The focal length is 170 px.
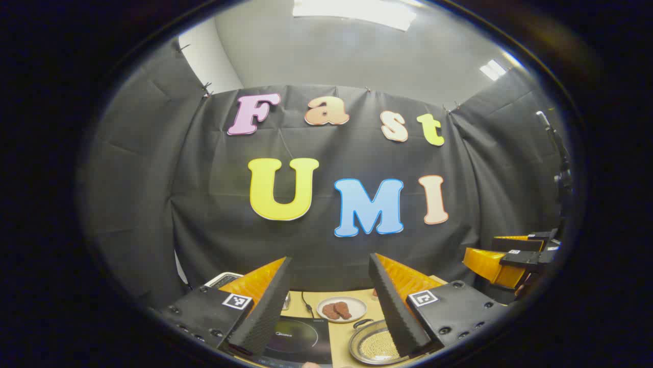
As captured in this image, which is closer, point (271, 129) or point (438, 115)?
point (271, 129)

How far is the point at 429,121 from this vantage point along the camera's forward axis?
0.983m

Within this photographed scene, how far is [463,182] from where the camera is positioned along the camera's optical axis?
0.832 m

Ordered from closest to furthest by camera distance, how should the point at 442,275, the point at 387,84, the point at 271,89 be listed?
the point at 442,275 < the point at 271,89 < the point at 387,84

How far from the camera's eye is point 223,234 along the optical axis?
0.668m

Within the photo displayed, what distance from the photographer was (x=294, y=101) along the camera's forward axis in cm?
93.5

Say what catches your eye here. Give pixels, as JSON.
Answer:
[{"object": "pot", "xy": [375, 345]}, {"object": "black induction cooktop", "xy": [296, 340]}, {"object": "cable", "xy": [307, 305]}]

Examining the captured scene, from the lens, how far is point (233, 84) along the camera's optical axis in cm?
166.6

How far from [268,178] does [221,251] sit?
1.681ft

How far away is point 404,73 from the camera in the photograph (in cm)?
157.4

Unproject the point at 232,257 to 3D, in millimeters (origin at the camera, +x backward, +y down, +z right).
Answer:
(-655, 416, -478)

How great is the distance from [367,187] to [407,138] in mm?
480

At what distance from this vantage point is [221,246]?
65.7 centimetres

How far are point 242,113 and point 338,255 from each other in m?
1.130

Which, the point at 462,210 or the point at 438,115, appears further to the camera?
the point at 438,115

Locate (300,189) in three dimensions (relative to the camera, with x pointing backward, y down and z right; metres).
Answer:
(-0.759, 0.021, -0.122)

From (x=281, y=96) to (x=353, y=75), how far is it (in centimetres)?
153.2

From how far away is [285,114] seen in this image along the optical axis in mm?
892
